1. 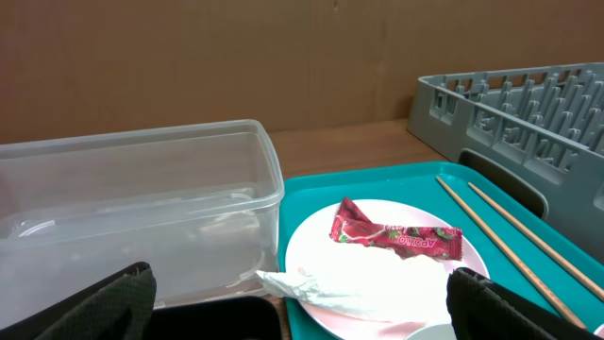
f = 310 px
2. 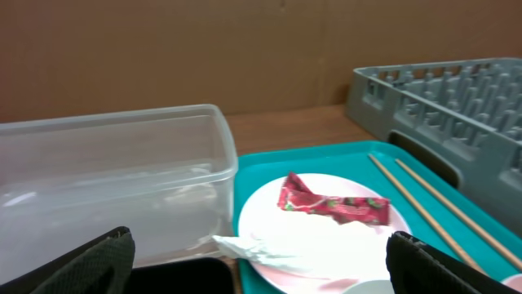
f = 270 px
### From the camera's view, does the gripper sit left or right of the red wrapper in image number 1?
Left

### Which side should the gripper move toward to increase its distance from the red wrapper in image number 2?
Left

